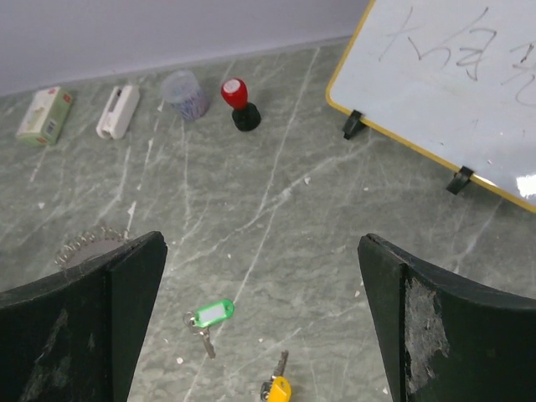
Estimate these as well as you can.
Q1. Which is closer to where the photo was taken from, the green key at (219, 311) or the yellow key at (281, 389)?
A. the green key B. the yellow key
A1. B.

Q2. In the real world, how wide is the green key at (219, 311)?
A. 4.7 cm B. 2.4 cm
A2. B.

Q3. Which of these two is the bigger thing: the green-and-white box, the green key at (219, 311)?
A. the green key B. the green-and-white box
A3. B.

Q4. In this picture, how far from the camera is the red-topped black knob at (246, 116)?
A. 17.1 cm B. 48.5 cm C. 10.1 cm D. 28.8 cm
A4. B.

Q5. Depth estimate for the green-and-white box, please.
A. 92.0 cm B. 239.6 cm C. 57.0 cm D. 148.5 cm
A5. C.

